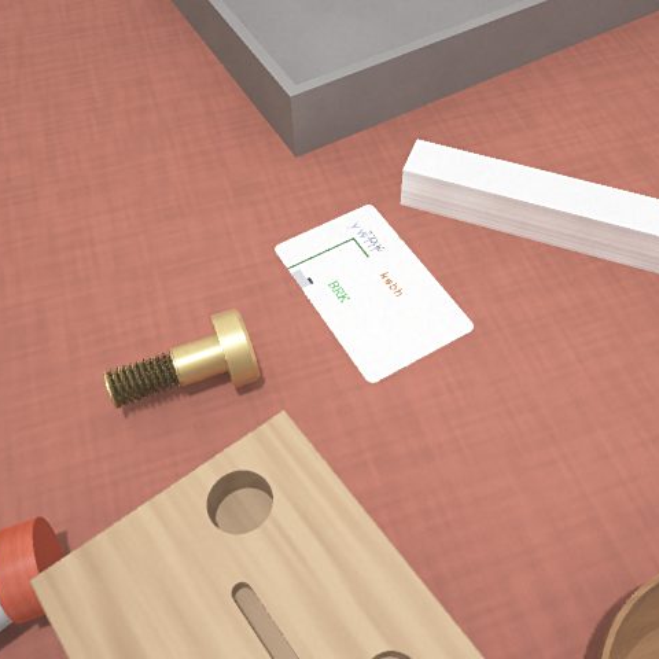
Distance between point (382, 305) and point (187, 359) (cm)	8.9 centimeters
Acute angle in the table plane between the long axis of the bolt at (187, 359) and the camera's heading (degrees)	71 deg
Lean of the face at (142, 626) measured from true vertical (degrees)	90 deg
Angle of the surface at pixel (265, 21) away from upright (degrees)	90 deg
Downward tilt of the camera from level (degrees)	56 deg
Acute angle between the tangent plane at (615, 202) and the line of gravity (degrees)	90 deg
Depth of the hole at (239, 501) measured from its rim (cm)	1.4 centimeters
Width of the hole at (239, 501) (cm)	1.8 centimeters
